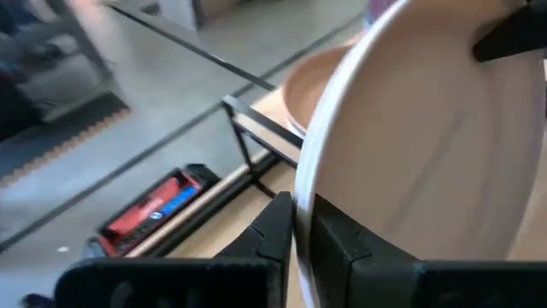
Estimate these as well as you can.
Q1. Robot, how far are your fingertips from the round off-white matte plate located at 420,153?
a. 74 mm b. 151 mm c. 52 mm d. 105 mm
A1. a

